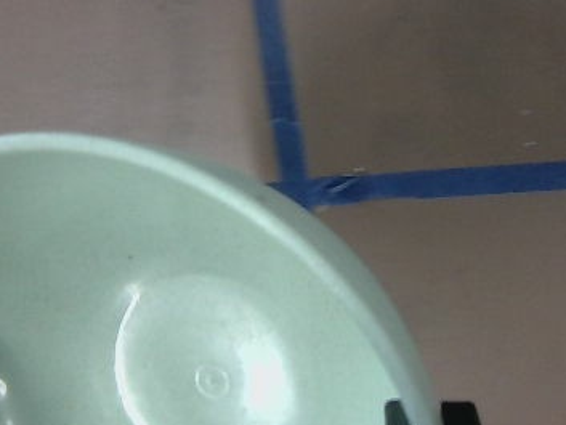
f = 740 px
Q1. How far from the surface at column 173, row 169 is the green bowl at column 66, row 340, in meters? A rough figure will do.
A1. I'd say 0.07 meters.

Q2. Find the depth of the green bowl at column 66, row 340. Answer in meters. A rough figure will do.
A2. The camera is 0.19 meters from the green bowl at column 66, row 340.

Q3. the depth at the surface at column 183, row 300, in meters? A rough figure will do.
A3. About 0.19 meters.

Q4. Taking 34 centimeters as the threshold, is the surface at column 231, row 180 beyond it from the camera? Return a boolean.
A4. False

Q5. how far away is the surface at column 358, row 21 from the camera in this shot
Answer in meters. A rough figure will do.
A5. It's 0.24 meters away.

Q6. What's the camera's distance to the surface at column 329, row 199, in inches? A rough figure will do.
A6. Looks like 10 inches.

